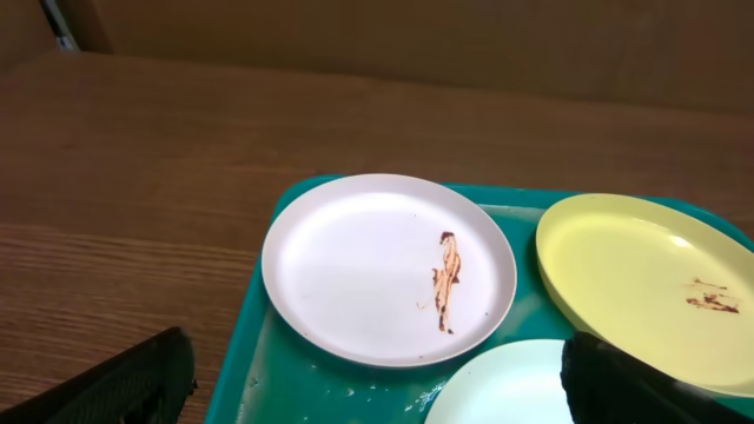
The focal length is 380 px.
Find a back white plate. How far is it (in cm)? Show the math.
Position in the image: (389, 265)
Edges: (262, 271), (515, 271)
Size in the image = 515 − 262 = 253 px
True size ≈ 18.2 cm
Distance from the camera = focal length × true size / size in the image = 380 × 18.2 / 253 = 27.3 cm
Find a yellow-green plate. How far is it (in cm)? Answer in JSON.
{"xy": [642, 283], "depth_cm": 30.0}
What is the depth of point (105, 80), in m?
0.523
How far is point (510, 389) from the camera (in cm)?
22.5
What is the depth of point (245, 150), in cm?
41.5
